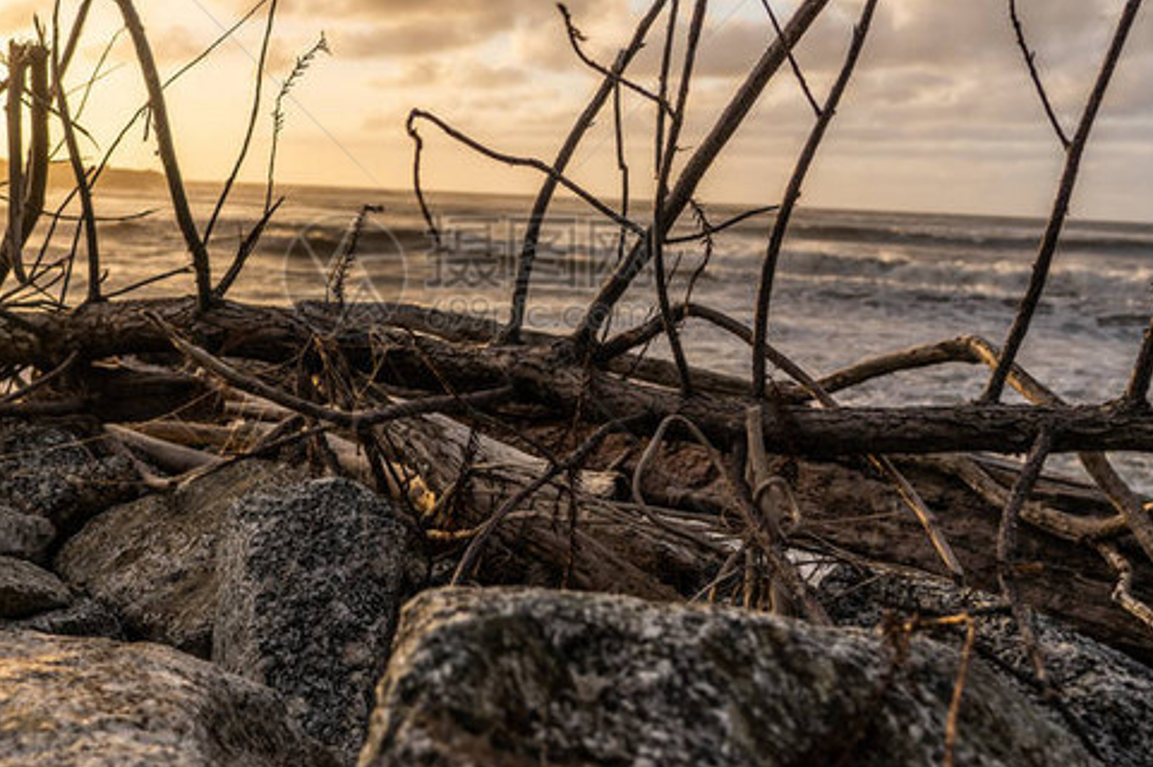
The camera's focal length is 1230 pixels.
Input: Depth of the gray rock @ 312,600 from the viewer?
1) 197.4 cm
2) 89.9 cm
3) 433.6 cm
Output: 1
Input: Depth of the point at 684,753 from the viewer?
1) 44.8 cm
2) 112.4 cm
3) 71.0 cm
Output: 2
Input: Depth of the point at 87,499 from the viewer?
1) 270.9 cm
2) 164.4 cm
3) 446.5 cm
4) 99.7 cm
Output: 1
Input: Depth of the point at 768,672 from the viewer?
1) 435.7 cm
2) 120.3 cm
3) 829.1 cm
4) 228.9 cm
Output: 2
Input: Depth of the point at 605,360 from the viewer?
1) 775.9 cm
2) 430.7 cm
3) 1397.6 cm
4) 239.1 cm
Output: 4
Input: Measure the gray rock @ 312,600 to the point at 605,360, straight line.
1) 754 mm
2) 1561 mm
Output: 1
